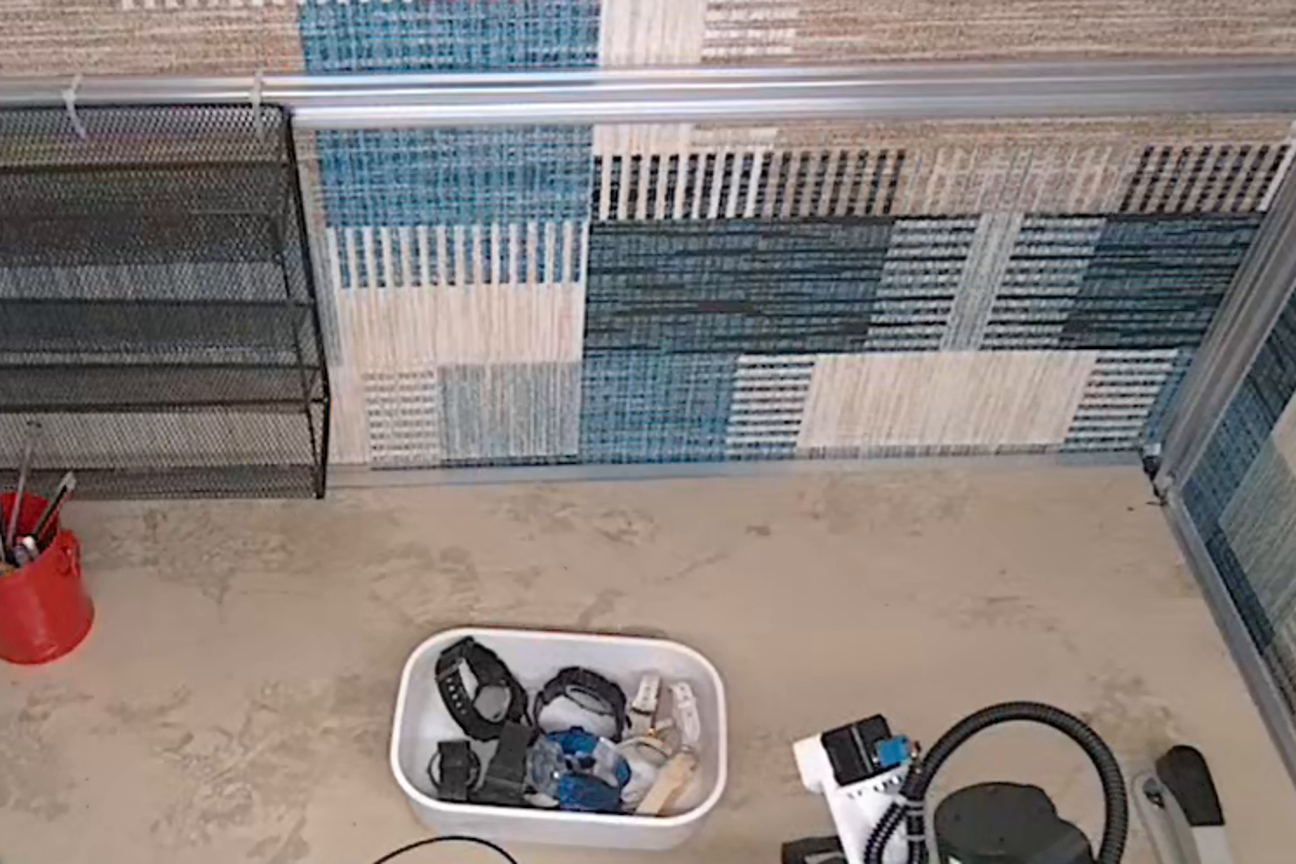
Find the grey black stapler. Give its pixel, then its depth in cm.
(1182, 798), 95.4 cm
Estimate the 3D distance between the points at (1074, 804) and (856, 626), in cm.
22.2
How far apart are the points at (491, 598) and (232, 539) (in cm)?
24.4
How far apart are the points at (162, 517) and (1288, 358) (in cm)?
97.9
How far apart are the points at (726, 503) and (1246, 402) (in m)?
0.46
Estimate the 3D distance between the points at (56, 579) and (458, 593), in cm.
33.2
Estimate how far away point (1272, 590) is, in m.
1.13
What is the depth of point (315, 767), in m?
1.04
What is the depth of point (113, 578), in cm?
116.6
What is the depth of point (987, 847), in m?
0.62
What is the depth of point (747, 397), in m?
1.22
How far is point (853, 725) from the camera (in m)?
0.71
